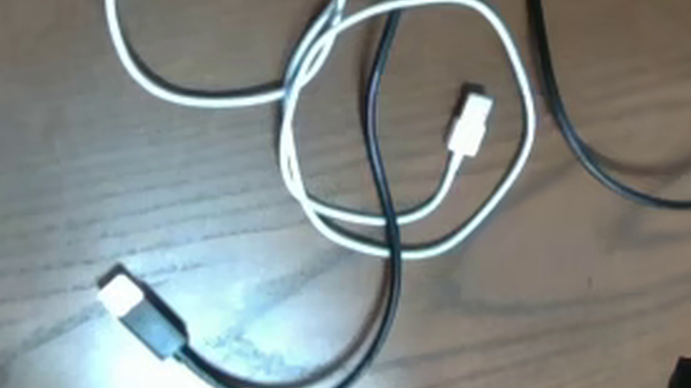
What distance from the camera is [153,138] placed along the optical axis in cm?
31.3

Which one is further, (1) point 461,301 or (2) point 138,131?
(1) point 461,301

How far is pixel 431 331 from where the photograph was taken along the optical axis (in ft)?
1.24

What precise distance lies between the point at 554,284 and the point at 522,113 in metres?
0.09

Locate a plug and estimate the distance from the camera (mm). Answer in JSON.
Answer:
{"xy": [146, 311], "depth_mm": 329}

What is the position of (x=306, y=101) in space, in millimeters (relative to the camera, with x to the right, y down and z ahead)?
(-16, -38, 330)

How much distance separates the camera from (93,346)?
32.8 centimetres

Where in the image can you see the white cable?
[334, 23]

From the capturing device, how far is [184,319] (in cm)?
33.7

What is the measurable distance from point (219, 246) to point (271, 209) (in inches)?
1.03

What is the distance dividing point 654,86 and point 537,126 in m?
0.06

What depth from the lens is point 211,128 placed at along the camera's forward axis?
320mm

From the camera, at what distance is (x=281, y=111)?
327mm

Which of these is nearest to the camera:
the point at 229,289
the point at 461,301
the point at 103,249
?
the point at 103,249

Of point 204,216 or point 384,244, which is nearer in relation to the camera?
point 204,216

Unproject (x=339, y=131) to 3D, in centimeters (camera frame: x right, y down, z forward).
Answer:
(-0.3, -2.6, 33.8)

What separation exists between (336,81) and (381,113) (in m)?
0.03

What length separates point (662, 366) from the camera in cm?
42.7

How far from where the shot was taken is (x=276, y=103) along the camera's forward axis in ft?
1.07
